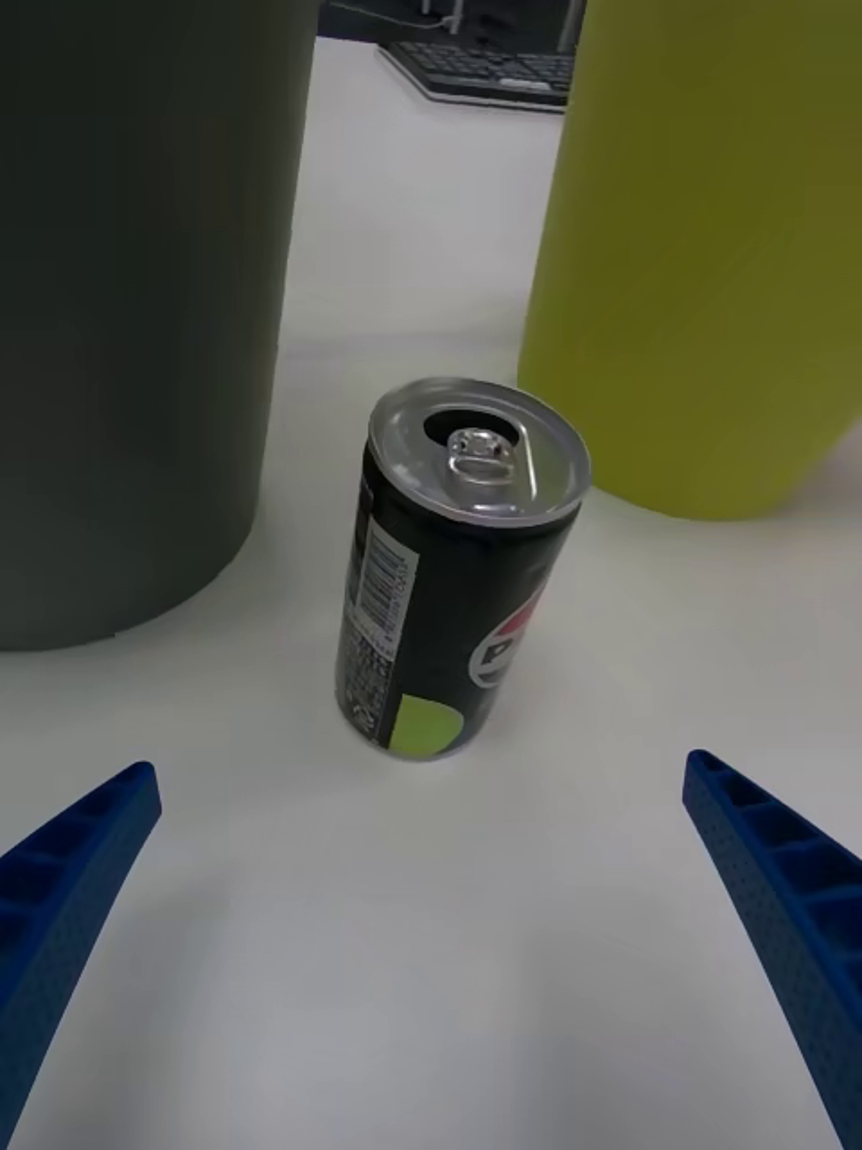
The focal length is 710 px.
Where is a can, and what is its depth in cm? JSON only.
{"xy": [467, 577], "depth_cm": 15.6}
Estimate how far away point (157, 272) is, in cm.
15.4
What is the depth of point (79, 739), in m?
0.205
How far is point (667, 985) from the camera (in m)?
0.186
